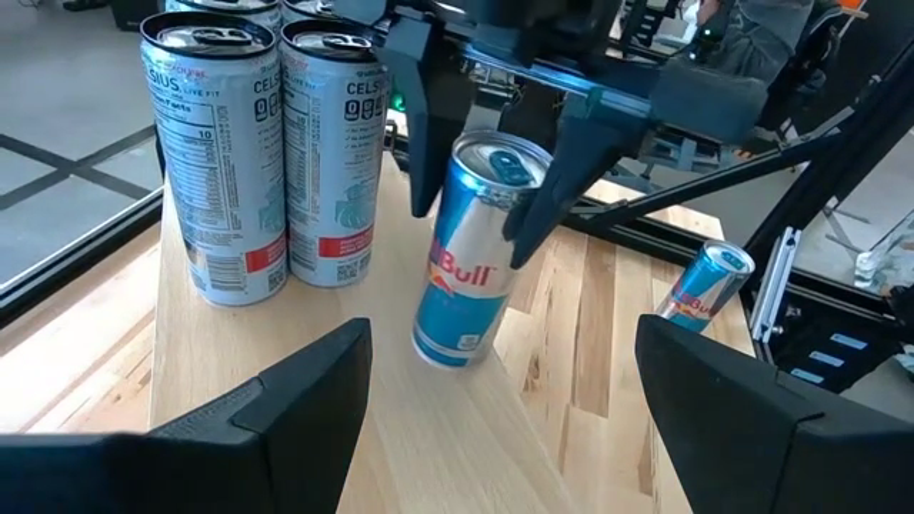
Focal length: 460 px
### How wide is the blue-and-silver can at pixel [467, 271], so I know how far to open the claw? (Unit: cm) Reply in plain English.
Measured across, the blue-and-silver can at pixel [467, 271] comes to 4 centimeters.

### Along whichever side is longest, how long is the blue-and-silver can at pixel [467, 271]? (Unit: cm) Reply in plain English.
The actual length of the blue-and-silver can at pixel [467, 271] is close to 14 centimeters.

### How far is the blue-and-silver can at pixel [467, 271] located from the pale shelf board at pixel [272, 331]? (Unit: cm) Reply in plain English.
The vector from the blue-and-silver can at pixel [467, 271] to the pale shelf board at pixel [272, 331] has a length of 13 centimeters.

